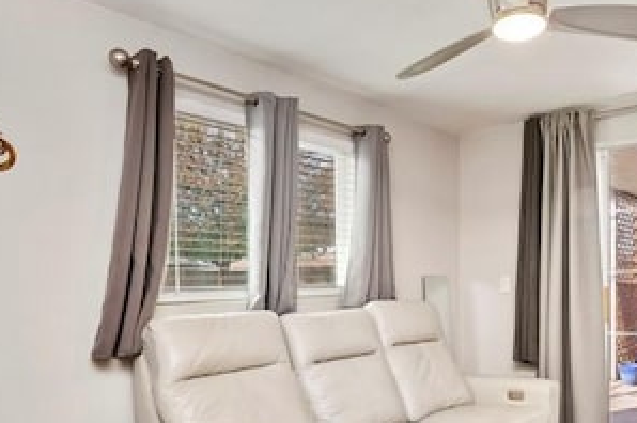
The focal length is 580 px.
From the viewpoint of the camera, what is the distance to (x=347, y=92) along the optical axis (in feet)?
11.9

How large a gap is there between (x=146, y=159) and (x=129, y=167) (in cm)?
8

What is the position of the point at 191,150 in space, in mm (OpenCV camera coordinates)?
(-561, -264, 2954)

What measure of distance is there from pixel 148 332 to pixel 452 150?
8.86ft

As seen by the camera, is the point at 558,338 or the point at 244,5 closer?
the point at 244,5

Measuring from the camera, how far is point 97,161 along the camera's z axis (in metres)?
2.62

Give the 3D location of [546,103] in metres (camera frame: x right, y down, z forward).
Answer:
(1.47, -0.69, 3.63)

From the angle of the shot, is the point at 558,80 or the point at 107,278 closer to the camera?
the point at 107,278

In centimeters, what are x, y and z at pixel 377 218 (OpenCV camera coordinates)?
(38, 6, 354)

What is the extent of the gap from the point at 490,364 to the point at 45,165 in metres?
3.03

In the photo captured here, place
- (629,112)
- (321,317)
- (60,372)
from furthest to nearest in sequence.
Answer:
(629,112), (321,317), (60,372)

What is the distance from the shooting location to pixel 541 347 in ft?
11.7

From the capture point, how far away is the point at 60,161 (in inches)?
99.4

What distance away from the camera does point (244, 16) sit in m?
2.69

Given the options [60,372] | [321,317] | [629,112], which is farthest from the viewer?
[629,112]

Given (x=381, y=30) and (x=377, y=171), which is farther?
(x=377, y=171)

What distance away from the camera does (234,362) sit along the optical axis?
254 cm

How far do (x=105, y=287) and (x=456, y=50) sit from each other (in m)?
1.68

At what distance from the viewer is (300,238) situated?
340 cm

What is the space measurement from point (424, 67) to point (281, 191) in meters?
1.07

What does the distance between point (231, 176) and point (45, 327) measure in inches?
43.0

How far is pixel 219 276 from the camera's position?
2.99 meters

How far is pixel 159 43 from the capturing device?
2851mm
